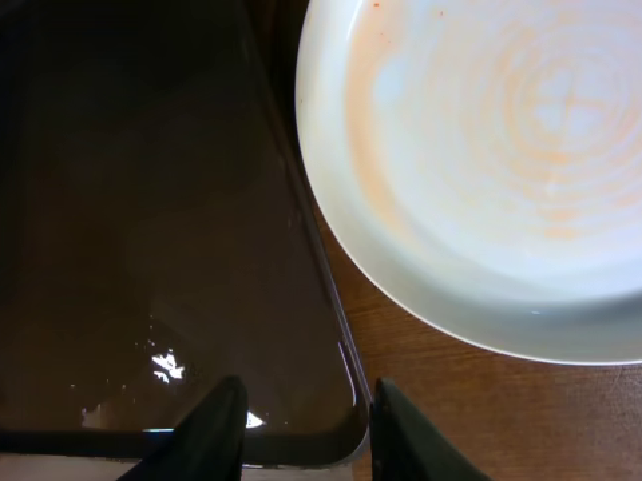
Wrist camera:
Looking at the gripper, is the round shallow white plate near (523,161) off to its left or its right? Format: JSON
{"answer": "right"}
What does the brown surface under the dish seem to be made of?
Wood
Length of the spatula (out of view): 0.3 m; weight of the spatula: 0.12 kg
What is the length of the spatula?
The spatula is 0.3 m long.
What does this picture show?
A dark rectangular tray with shiny reflections and a round white dish sit side by side on a brown surface, with dark gripper fingers at the bottom edge.
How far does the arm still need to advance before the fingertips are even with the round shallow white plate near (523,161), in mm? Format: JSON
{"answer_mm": 95}
